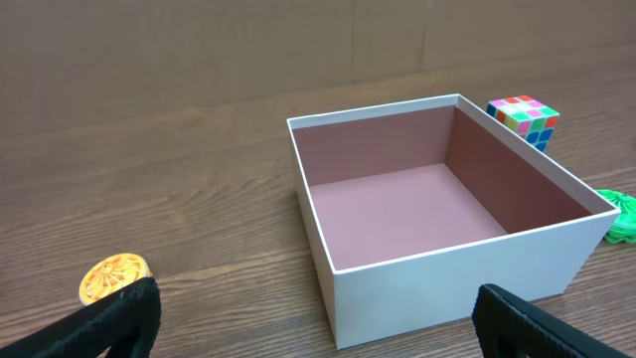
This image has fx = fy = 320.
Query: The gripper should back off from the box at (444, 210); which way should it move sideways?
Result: left
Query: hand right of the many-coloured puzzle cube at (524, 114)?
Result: no
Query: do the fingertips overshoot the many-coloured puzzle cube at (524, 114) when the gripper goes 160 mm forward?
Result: no
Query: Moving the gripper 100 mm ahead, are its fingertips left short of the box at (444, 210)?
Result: yes
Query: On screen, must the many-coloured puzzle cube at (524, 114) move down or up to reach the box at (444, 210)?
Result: down
